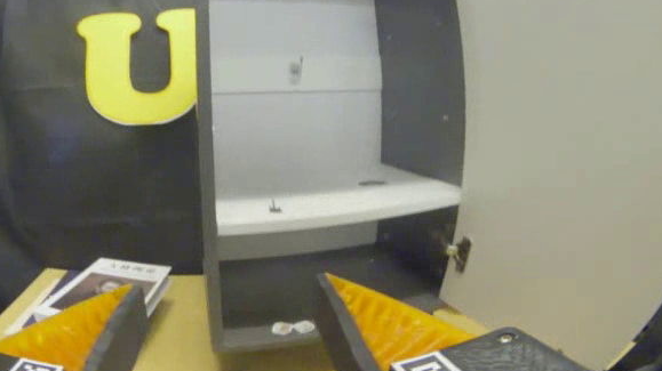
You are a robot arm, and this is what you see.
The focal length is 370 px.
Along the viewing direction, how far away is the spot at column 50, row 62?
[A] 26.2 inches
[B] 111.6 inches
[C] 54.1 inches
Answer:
A
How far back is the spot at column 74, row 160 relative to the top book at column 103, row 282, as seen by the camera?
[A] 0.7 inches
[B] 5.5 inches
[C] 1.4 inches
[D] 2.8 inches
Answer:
B
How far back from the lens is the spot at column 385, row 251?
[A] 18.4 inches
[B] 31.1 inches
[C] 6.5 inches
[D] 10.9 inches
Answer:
B
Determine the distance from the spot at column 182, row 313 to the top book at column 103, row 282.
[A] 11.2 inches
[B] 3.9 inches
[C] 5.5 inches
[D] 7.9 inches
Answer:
D
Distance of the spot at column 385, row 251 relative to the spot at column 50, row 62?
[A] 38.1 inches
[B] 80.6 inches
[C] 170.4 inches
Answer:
A
